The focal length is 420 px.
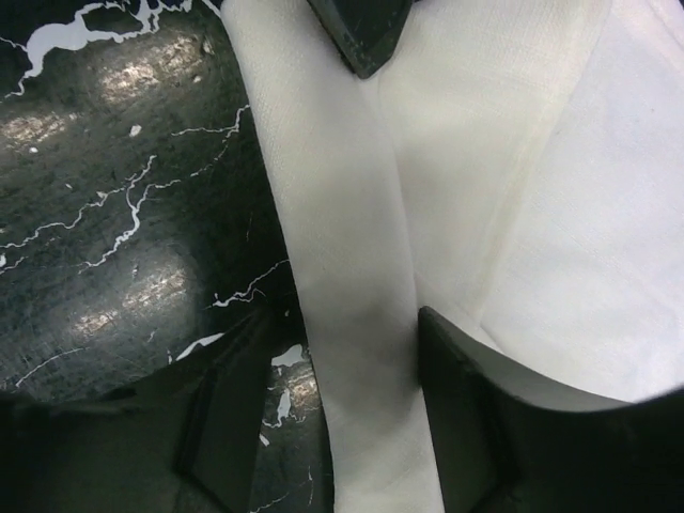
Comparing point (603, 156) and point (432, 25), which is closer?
point (432, 25)

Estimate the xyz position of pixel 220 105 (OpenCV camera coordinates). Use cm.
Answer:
(-4.1, -5.0, 13.4)

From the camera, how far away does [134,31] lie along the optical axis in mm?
125

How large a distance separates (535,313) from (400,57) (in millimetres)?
117

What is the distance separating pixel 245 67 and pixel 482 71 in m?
0.083

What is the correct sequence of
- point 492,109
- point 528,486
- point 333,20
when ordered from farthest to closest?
point 492,109, point 333,20, point 528,486

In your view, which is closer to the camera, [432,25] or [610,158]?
[432,25]

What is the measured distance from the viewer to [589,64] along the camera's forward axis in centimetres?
15.8

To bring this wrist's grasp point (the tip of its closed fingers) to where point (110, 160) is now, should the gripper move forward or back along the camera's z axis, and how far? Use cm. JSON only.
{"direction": "back", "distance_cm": 1.8}

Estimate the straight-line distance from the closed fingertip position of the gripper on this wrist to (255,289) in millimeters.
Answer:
32

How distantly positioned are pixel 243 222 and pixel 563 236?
12.9 cm

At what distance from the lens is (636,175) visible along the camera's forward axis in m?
0.174

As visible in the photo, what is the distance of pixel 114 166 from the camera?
13.2 centimetres

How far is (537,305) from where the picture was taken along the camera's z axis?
177 mm

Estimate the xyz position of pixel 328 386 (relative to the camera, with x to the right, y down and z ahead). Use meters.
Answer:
(-0.007, 0.048, 0.159)

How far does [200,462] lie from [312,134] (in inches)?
3.88

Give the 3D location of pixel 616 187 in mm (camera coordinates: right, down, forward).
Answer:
(113, -31, 173)

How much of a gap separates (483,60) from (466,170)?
39 mm

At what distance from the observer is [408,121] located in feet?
0.478

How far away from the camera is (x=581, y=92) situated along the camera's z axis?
160mm

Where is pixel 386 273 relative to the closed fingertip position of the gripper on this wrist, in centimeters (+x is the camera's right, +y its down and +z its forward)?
(1.6, -1.5, 0.1)

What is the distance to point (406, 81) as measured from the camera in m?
0.142

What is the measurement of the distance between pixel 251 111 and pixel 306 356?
0.090 meters

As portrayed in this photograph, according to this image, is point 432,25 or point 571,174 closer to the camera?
point 432,25

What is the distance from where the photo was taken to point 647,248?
7.22 inches

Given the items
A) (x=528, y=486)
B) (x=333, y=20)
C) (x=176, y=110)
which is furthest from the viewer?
(x=176, y=110)

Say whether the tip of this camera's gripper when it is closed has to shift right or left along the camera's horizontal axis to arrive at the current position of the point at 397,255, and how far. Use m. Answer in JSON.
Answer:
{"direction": "right", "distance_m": 0.020}
